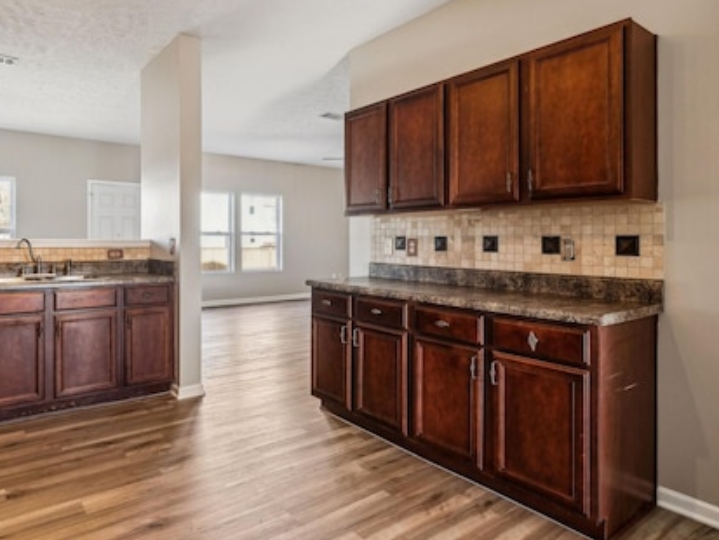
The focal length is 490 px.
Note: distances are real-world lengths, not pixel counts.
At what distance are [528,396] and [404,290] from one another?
0.86 meters

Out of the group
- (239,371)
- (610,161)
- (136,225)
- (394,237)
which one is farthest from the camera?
(136,225)

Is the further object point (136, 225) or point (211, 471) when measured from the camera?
point (136, 225)

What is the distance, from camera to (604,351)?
2069 mm

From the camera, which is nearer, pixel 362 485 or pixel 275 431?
pixel 362 485

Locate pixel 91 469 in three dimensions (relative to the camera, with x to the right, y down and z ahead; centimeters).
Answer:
(-143, 105, 249)

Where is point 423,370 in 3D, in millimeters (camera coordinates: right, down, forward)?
(319, 520, 2673)

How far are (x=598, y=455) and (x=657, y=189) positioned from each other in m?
1.22

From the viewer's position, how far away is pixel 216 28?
3.49m

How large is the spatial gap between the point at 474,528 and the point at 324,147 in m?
6.79

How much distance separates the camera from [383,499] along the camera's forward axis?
237 cm

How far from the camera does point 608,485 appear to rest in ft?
6.96

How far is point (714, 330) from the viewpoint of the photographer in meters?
2.28

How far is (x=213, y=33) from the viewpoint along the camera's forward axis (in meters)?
3.58

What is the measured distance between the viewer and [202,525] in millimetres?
2066

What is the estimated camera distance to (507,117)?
2571 millimetres

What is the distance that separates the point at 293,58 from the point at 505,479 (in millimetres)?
3529

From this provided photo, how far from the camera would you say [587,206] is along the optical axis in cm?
261

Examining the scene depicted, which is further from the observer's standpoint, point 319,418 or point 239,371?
point 239,371

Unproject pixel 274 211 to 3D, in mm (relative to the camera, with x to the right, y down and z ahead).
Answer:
(-1690, -1144, 9263)

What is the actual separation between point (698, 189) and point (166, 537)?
2683mm

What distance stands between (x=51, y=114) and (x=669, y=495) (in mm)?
6770

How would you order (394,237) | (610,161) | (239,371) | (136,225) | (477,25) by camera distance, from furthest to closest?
(136,225) > (239,371) > (394,237) > (477,25) > (610,161)
